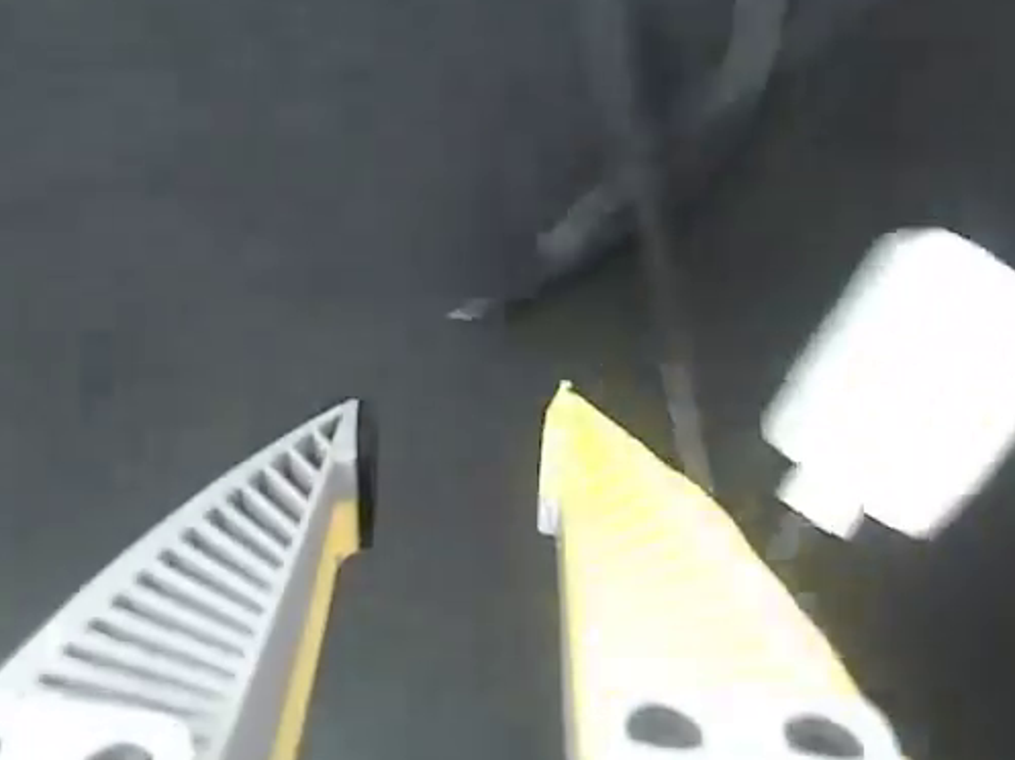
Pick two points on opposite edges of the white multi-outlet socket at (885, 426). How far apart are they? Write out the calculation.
Actual span ≈ 6.2 cm
Edge pixels: (814, 524), (1005, 264)
Apparent span = √((1005 − 814)² + (524 − 264)²) = 323 px
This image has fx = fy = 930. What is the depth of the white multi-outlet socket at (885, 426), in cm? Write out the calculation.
Distance = focal length × actual span ÷ apparent span = 930 × 6.2 ÷ 323 = 17.9 cm
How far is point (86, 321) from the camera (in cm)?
18.8
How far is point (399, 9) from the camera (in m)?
0.186
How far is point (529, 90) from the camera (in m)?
0.185
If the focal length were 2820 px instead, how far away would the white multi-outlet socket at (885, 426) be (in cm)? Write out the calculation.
Distance = focal length × actual span ÷ apparent span = 2820 × 6.2 ÷ 323 = 54.1 cm
